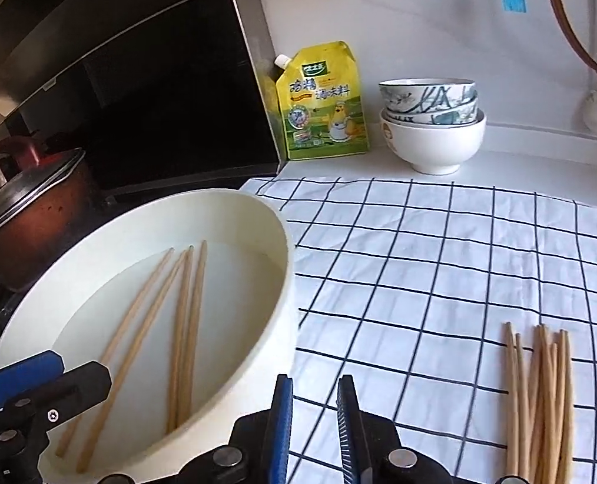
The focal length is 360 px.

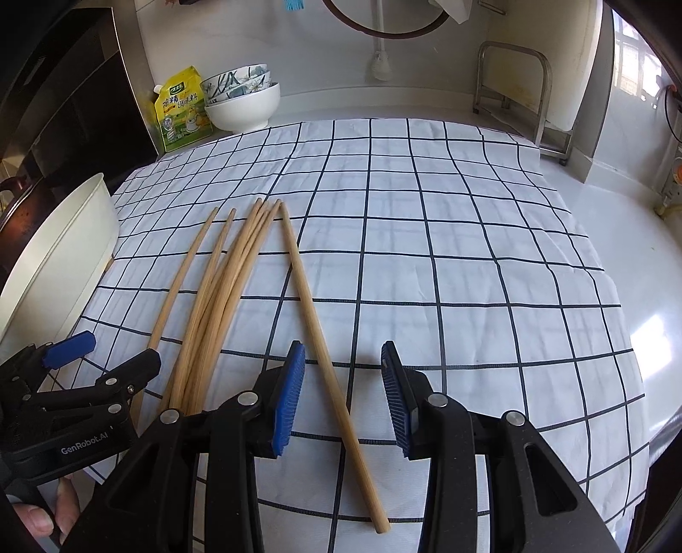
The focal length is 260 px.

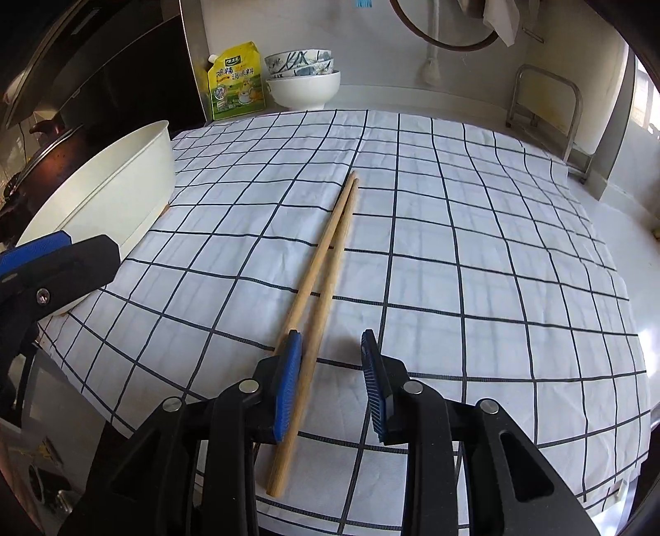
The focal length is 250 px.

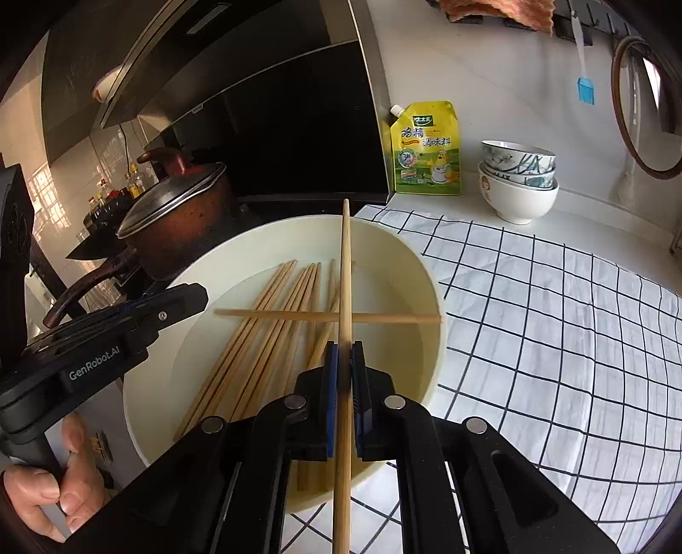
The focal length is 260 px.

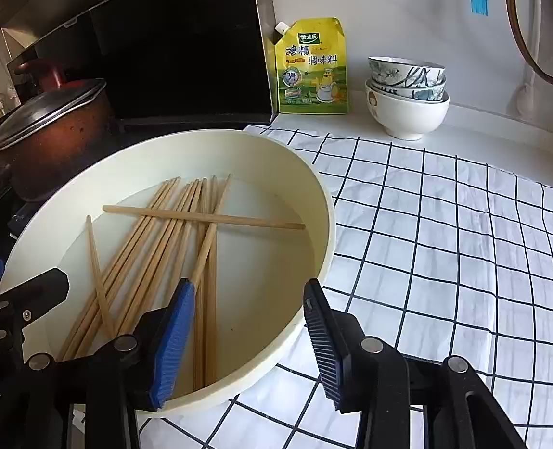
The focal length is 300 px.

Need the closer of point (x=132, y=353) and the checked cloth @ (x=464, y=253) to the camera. point (x=132, y=353)
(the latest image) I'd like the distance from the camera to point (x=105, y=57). about 485 mm
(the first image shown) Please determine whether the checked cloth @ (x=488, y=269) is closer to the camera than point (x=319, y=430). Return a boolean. false
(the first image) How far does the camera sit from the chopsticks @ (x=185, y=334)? about 267 mm
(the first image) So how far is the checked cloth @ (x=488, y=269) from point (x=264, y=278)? about 195 mm
